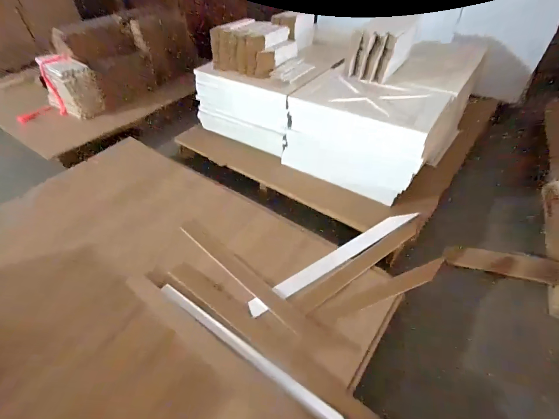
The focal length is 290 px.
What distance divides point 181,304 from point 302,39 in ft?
3.826

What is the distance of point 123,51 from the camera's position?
3.885 feet

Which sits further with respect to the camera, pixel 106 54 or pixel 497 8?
pixel 497 8

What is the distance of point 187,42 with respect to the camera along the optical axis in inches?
46.97

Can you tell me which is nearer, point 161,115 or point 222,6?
point 222,6

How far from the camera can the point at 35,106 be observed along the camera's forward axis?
144.5 cm

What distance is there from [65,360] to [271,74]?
962 millimetres

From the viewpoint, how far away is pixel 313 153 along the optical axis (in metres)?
1.033

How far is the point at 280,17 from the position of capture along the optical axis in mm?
1148

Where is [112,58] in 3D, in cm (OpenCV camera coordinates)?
(-69.2, -62.3, 121.3)

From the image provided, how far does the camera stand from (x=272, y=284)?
0.771 m

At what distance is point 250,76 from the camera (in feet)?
3.512

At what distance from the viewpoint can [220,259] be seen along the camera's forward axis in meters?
0.898

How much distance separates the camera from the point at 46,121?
1387mm

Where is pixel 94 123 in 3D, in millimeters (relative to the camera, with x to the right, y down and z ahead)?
(-860, -400, 1365)

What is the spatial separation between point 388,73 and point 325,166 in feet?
1.196

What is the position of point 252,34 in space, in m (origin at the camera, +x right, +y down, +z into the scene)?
(-0.093, -0.602, 1.006)

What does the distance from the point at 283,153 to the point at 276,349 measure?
669 mm

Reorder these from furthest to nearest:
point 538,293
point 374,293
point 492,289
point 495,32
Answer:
1. point 495,32
2. point 374,293
3. point 492,289
4. point 538,293

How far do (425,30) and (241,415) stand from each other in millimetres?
1734

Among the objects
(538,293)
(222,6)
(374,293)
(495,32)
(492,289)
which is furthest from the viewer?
(495,32)

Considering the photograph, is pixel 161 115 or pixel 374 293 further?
pixel 161 115

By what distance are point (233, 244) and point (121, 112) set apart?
0.878 m
